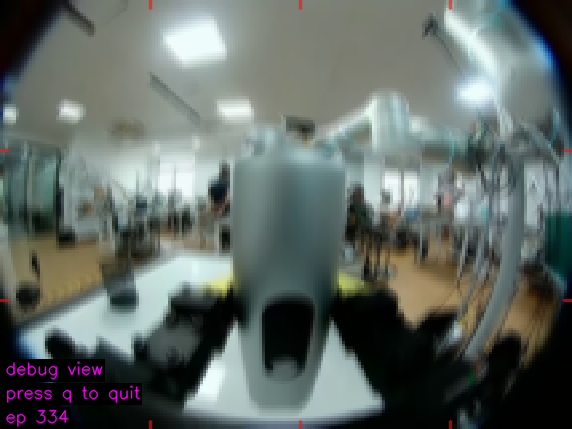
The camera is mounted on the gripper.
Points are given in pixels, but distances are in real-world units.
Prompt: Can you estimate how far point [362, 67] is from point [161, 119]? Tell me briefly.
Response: Around 12.1 ft.

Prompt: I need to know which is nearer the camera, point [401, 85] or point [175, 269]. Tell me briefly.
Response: I'd say point [175, 269].

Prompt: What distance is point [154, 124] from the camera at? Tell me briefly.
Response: It's roughly 10.2 ft from the lens.

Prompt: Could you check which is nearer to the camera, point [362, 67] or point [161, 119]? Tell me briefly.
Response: Point [362, 67] sits closer.

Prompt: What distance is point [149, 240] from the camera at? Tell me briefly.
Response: 9.4 ft or so.

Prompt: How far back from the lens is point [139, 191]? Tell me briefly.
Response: Looks like 9.7 ft.

